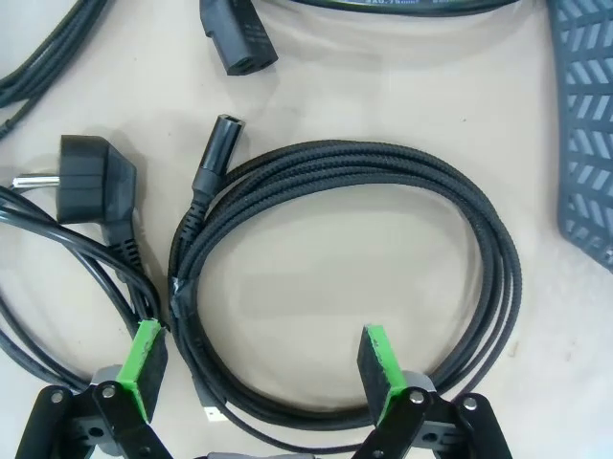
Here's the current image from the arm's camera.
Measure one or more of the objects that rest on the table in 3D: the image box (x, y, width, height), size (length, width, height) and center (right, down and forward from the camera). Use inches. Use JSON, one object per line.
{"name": "black power cord", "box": [169, 116, 353, 338], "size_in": [7.0, 6.8, 0.8], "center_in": [0.9, 1.9, 6.2]}

